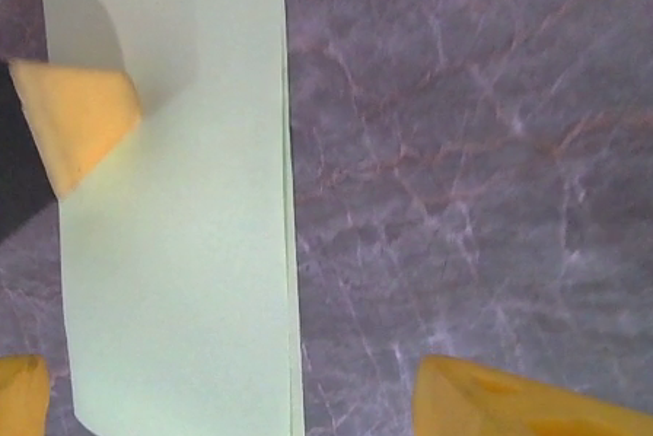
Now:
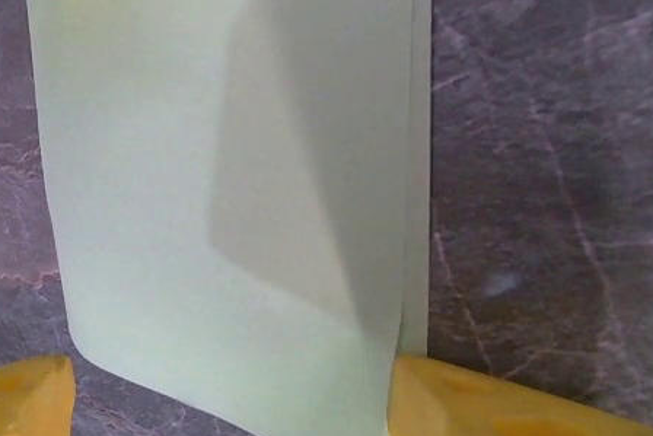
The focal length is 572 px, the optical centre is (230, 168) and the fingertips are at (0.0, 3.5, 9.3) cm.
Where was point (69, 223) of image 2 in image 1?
[80, 338]
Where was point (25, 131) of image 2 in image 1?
[49, 274]
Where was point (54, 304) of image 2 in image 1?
[63, 397]
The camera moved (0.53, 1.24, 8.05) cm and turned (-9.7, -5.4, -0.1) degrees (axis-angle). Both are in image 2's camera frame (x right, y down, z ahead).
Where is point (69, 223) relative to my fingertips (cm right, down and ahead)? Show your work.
Same point in image 1: (80, 338)
Lens distortion: small
Corrected for the turn = (80, 338) rotated by (9.7, 5.4, 0.1) degrees = (140, 234)
Shift in x = 140 - 69 = 71 px
Pixels from centre = 140 - 230 = -90 px
Depth = (focal length · move right - pixels from centre · move ahead) / shift = (572 · 0.53 - (-90) · 8.05) / 71 = (303.16 - (-724.5)) / 71 = 1027.66 / 71 = 14.5 cm
Right of the camera = (x - centre x) · depth / focal length = (69 - 230) · 14.5 / 572 = -4.1 cm
Down from the camera = (y - centre y) · depth / focal length = (223 - 168) · 14.5 / 572 = 1.4 cm
From the fingertips = (right, down, depth) - fingertips = (-4.1, 1.4, 14.5) - (0.0, 3.5, 9.3) = (-4.1, -2.1, 5.2) cm
If I closed now, would that point be between the fingertips? no
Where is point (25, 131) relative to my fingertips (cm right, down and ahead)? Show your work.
Same point in image 1: (49, 274)
Lens distortion: small
Corrected for the turn = (49, 274) rotated by (9.7, 5.4, 0.1) degrees = (109, 174)
Shift in x = 109 - 25 = 84 px
Pixels from centre = 109 - 230 = -121 px
Depth = (focal length · move right - pixels from centre · move ahead) / shift = (572 · 0.53 - (-121) · 8.05) / 84 = (303.16 - (-974.05)) / 84 = 1277.21 / 84 = 15.2 cm
Right of the camera = (x - centre x) · depth / focal length = (25 - 230) · 15.2 / 572 = -5.4 cm
Down from the camera = (y - centre y) · depth / focal length = (131 - 168) · 15.2 / 572 = -1.0 cm
From the fingertips = (right, down, depth) - fingertips = (-5.4, -1.0, 15.2) - (0.0, 3.5, 9.3) = (-5.4, -4.5, 5.9) cm
If I closed now, would that point be between the fingertips? no
